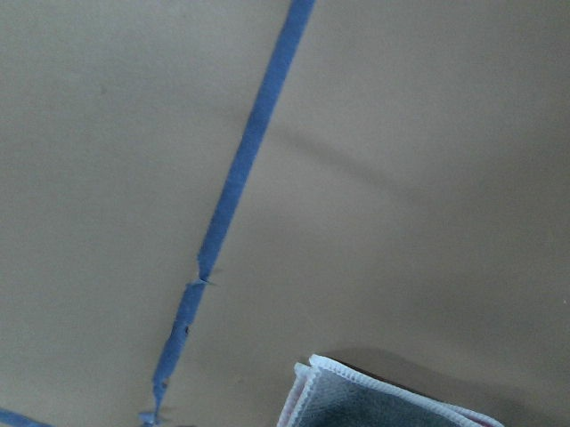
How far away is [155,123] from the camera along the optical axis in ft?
0.752

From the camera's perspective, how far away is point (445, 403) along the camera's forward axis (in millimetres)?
254

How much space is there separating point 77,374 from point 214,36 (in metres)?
0.226

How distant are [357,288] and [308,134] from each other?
3.70 inches

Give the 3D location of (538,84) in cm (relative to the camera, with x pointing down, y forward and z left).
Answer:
(-6.6, 21.2, -13.0)

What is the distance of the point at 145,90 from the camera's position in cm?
22.6

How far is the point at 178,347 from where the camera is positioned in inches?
10.15

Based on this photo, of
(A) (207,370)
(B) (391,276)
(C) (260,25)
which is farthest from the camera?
(A) (207,370)

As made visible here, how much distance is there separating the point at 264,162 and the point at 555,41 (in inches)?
6.36

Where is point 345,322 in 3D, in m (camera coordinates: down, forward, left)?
(0.066, 0.248, -0.035)

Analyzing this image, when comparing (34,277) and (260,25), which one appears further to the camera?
(34,277)

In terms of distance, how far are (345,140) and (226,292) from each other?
4.46 inches

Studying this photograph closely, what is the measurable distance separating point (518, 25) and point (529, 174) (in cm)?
7.7

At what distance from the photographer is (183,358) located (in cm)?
25.9

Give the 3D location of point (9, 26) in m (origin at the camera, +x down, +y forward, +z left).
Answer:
(-0.102, 0.223, 0.151)

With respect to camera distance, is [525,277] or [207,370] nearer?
[525,277]

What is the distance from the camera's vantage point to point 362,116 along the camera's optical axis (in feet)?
0.727

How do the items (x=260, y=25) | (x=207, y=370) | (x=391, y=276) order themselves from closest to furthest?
1. (x=260, y=25)
2. (x=391, y=276)
3. (x=207, y=370)

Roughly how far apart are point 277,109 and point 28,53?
141 mm

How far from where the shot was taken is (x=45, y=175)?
24.0 centimetres

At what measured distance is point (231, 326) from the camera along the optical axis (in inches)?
9.94

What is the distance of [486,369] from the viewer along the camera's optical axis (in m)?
0.248
